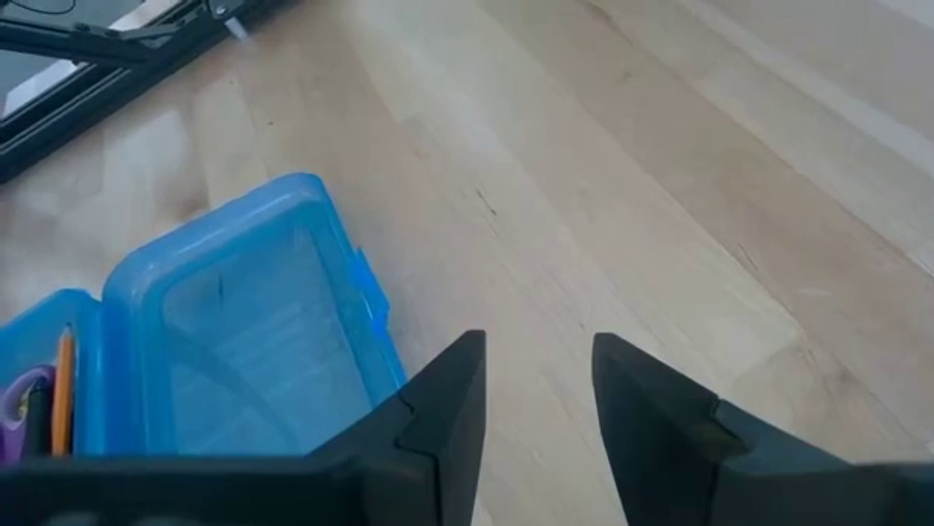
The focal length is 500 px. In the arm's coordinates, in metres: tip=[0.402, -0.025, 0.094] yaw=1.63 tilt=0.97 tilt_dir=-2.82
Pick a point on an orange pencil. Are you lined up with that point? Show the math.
Orange pencil: at (67, 342)
Where the gripper would land if lowered straight down: (618, 461)
Offset right in the image ≈ -0.281 m
Offset up in the image ≈ 0.072 m
Image right, in the arm's axes = (cos(yaw), sin(yaw)) = (cos(1.63), sin(1.63)) = (-0.059, 0.998)
Image up, in the arm's axes = (-sin(yaw), cos(yaw)) = (-0.998, -0.059)
Move = offset right · image right + offset up · image up = -0.281 · (-0.059, 0.998) + 0.072 · (-0.998, -0.059) = (-0.055, -0.285) m
New position = tip + move = (0.402, -0.025) + (-0.055, -0.285) = (0.347, -0.310) m
Length of the move = √((-0.055)² + (-0.285)²) = 0.290 m
Lined up (within 0.02 m)? 0.290 ≥ 0.02, so no
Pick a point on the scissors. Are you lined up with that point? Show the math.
Scissors: at (11, 413)
Where the gripper would land if lowered straight down: (618, 461)
Offset right in the image ≈ -0.315 m
Offset up in the image ≈ 0.039 m
Image right, in the arm's axes = (cos(yaw), sin(yaw)) = (cos(1.63), sin(1.63)) = (-0.059, 0.998)
Image up, in the arm's axes = (-sin(yaw), cos(yaw)) = (-0.998, -0.059)
Move = offset right · image right + offset up · image up = -0.315 · (-0.059, 0.998) + 0.039 · (-0.998, -0.059) = (-0.020, -0.317) m
New position = tip + move = (0.402, -0.025) + (-0.020, -0.317) = (0.382, -0.342) m
Length of the move = √((-0.020)² + (-0.317)²) = 0.318 m
Lined up (within 0.02 m)? 0.318 ≥ 0.02, so no
